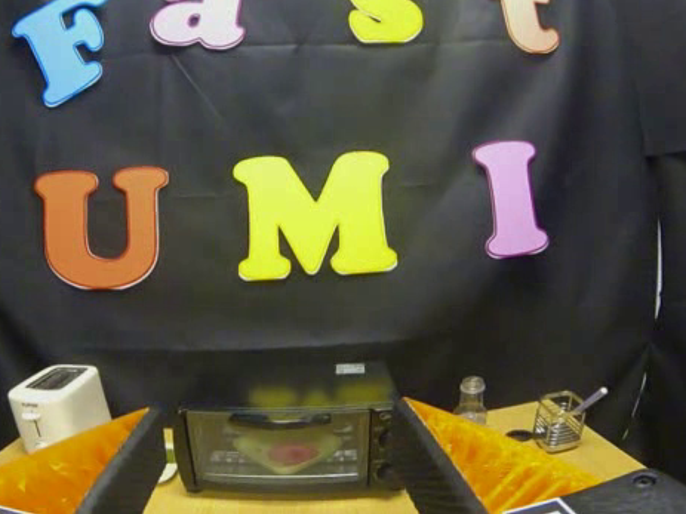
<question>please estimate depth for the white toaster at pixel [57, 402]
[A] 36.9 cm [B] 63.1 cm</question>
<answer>[B] 63.1 cm</answer>
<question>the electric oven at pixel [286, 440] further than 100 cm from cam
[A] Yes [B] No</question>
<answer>[B] No</answer>
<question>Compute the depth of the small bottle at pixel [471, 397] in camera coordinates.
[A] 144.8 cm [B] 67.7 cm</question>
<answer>[B] 67.7 cm</answer>
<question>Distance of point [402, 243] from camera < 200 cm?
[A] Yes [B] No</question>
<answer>[A] Yes</answer>
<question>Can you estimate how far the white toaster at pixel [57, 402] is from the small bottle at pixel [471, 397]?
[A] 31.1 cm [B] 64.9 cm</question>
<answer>[B] 64.9 cm</answer>
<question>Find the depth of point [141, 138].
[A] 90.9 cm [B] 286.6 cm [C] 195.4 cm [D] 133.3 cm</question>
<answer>[A] 90.9 cm</answer>
